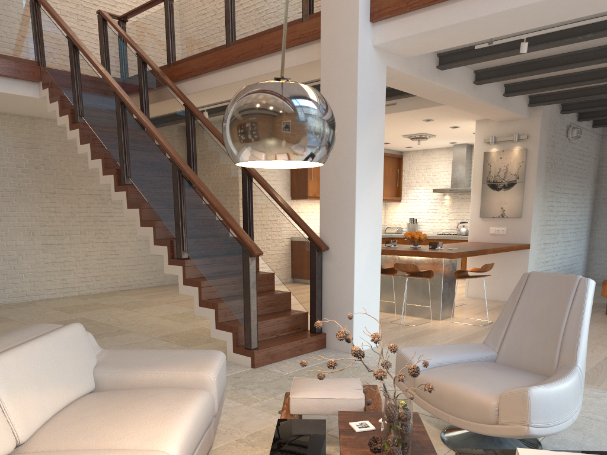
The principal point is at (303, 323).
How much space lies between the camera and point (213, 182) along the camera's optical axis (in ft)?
20.1

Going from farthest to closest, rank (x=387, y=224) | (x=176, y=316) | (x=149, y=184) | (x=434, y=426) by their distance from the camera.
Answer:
(x=387, y=224)
(x=176, y=316)
(x=149, y=184)
(x=434, y=426)

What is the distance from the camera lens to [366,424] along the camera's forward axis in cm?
242

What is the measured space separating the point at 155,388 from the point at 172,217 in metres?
2.84

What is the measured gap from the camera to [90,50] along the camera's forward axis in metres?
8.53

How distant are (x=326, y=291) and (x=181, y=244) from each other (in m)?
1.53

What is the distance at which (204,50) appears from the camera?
20.7 feet

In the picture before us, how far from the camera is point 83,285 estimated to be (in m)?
8.97

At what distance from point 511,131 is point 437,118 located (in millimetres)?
1117

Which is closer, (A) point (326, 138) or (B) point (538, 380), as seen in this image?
(A) point (326, 138)

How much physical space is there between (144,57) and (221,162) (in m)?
2.00

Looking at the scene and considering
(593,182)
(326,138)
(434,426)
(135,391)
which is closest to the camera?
(326,138)

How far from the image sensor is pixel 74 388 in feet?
8.88

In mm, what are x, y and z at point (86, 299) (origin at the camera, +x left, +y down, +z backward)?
(3581, -401, -8519)

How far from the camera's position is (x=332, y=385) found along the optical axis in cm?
289

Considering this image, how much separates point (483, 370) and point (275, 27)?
4.34 meters

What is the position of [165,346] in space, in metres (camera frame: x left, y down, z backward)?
(1.46, 0.24, -5.46)

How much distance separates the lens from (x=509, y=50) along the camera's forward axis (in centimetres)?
503

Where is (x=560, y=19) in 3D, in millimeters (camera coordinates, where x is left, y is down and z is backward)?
(-2024, -2400, -4071)

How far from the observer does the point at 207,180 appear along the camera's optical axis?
243 inches

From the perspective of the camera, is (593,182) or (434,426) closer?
(434,426)

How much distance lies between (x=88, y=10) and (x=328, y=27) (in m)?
5.75

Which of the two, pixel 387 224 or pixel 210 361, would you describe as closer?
pixel 210 361
